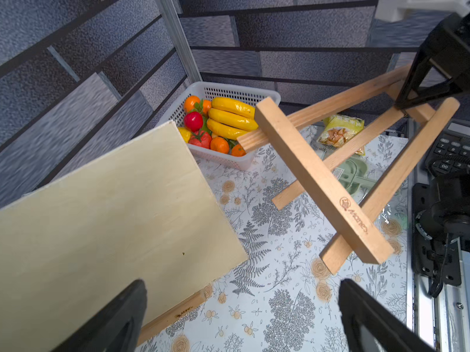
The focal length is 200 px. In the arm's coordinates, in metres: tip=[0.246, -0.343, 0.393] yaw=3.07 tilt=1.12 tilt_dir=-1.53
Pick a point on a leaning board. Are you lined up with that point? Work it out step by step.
Leaning board: at (92, 228)
Where the gripper would land, going straight down: (284, 321)
Error right in the image ~ -0.250 m
Error up in the image ~ 0.097 m
Image right, in the arm's axes = (cos(yaw), sin(yaw)) = (cos(3.07), sin(3.07)) = (-0.997, 0.072)
Image up, in the arm's axes = (-sin(yaw), cos(yaw)) = (-0.072, -0.997)
Move = error right * image right + error up * image up = -0.250 * (-0.997, 0.072) + 0.097 * (-0.072, -0.997) = (0.242, -0.115) m
New position = tip + move = (0.246, -0.343) + (0.242, -0.115) = (0.488, -0.458) m
Length of the move = sqrt(0.242**2 + (-0.115)**2) = 0.268 m
Lined up (within 0.02 m)? 0.268 >= 0.02, so no
